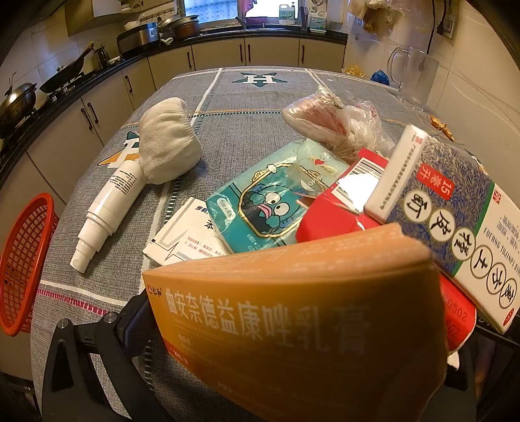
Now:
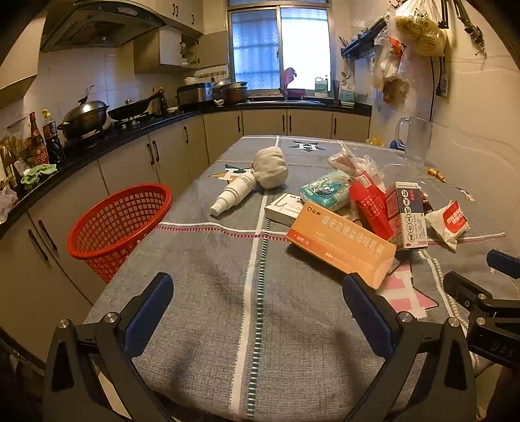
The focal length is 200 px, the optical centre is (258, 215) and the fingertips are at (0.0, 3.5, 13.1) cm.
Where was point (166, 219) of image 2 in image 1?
[44, 270]
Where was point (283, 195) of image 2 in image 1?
[186, 205]
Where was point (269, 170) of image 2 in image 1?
[157, 153]
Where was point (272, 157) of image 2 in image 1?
[161, 125]
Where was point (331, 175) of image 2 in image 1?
[286, 158]
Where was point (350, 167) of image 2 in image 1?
[334, 132]
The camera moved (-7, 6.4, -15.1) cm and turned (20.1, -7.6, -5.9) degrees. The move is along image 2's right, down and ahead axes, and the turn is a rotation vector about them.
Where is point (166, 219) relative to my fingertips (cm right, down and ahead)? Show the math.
Same point in image 1: (44, 270)
Lens distortion: too large to triangulate
Depth ≈ 25.0 cm
Right of the camera ≈ -12.4 cm
Down from the camera ≈ 0.6 cm
From the fingertips = (right, down, depth) - fingertips = (-12.4, 0.6, 25.0) - (0.0, 3.5, 13.1) = (-12.4, -2.9, 11.9) cm
Between the fingers? no
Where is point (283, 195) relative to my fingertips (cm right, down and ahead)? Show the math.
Same point in image 1: (186, 205)
Lens distortion: small
With the camera's turn undone = (186, 205) rotated by (-20.1, 7.6, 5.9) degrees = (211, 270)
Shift in y = 270 - 195 = 75 px
Pixels from centre = 270 - 215 = 55 px
Depth = (focal length × move down - pixels from centre × move ahead) / shift = (200 × 6.4 - 55 × (-15.1)) / 75 = (1280 - (-830.5)) / 75 = 2110.5 / 75 = 28.1 cm
Right of the camera = (x - centre x) × depth / focal length = (283 - 258) × 28.1 / 200 = 3.5 cm
Down from the camera = (y - centre y) × depth / focal length = (195 - 215) × 28.1 / 200 = -2.8 cm
From the fingertips = (right, down, depth) - fingertips = (3.5, -2.8, 28.1) - (0.0, 3.5, 13.1) = (3.5, -6.3, 15.0) cm
Between the fingers? no
